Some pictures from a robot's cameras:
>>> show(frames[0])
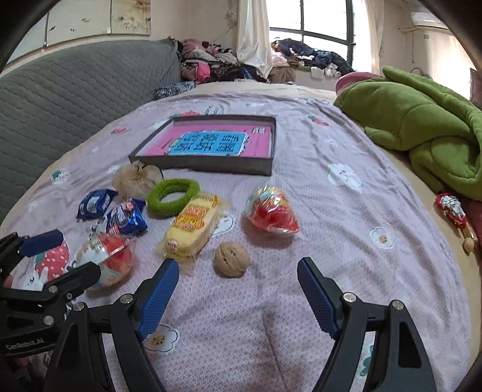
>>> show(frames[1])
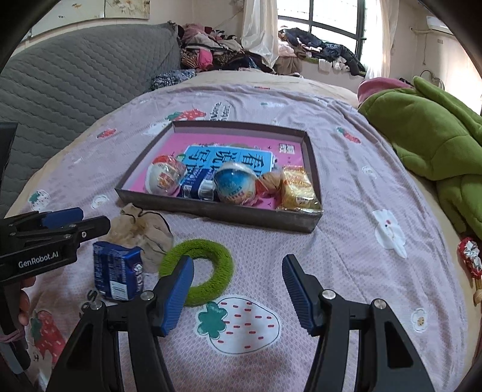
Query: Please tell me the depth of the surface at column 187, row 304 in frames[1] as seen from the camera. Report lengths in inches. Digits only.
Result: 6.1
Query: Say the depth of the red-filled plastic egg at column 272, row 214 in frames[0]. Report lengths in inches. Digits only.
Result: 7.3
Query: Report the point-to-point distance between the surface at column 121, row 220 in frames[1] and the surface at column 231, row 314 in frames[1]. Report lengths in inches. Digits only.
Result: 6.1
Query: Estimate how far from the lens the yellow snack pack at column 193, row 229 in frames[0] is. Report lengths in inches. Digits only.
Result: 7.2
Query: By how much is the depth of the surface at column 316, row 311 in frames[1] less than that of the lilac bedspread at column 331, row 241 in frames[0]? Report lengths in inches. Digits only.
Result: 5.1
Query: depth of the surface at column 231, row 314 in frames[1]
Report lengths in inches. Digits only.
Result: 6.1
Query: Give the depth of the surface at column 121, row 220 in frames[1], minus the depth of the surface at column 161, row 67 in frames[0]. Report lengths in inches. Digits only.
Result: -35.1
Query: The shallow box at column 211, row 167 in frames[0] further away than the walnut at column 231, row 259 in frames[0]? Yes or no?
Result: Yes
